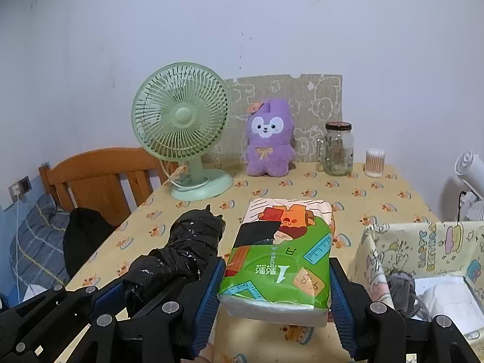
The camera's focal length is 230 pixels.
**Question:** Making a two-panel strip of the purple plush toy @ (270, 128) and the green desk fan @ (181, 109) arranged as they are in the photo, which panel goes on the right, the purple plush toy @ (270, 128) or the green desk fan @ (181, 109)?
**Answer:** The purple plush toy.

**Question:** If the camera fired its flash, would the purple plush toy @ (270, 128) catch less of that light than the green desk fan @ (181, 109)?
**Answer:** Yes.

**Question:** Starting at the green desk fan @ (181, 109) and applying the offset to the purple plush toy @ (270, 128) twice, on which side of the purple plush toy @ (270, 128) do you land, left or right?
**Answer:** Right.

